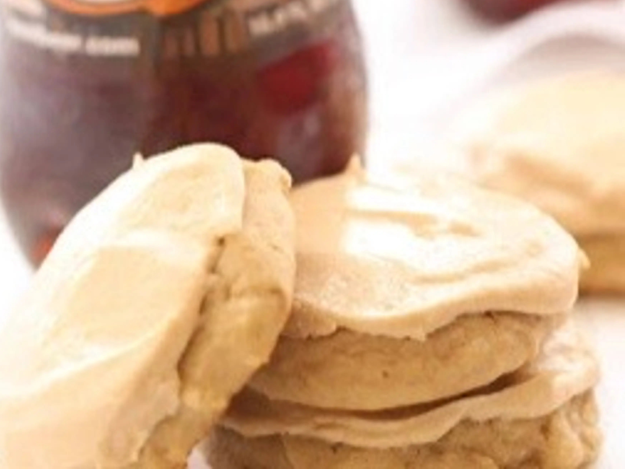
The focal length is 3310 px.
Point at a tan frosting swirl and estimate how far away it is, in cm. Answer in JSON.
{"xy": [422, 255], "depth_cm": 57.2}
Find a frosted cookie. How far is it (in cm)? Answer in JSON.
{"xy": [432, 418], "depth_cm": 55.7}
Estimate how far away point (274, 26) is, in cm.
62.9
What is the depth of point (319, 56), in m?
0.644
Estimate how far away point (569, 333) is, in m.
0.587
